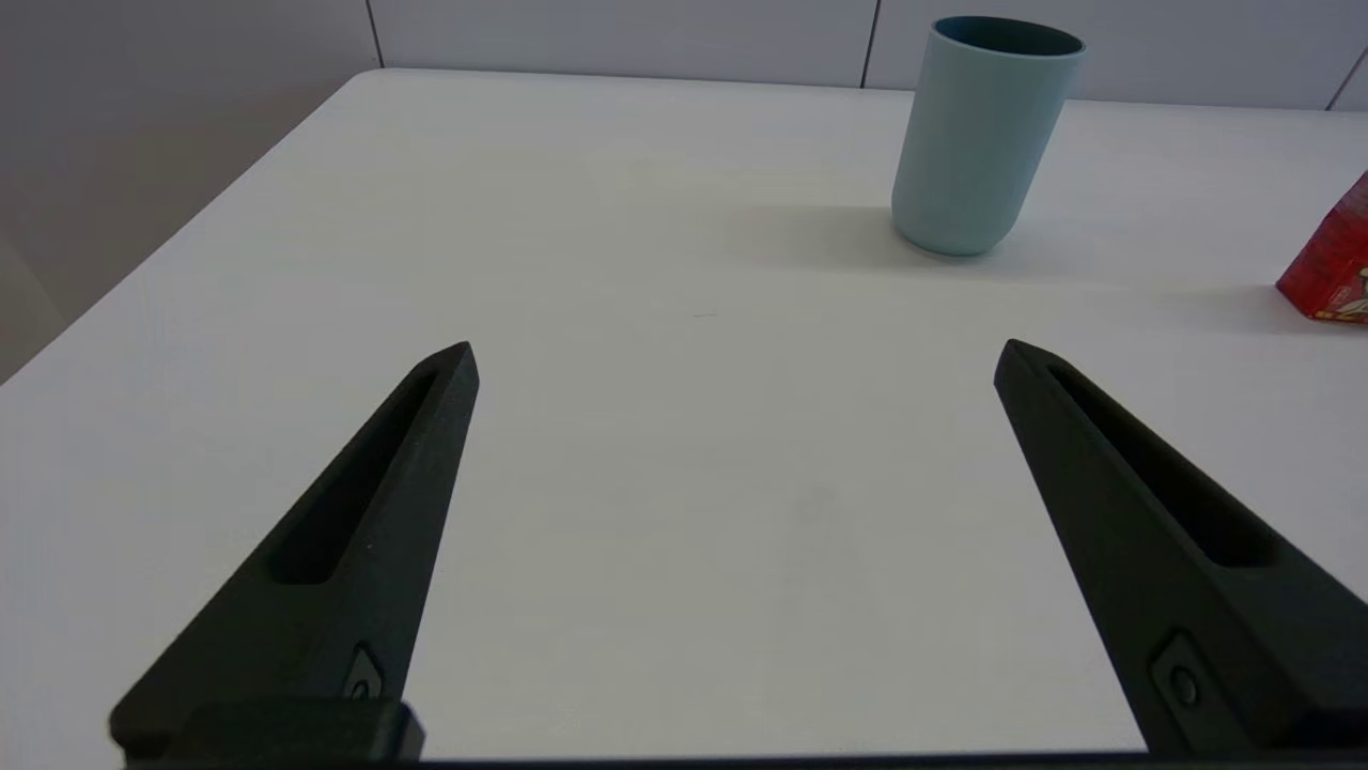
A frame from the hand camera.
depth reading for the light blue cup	30.6 centimetres.
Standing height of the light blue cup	10.4 centimetres.
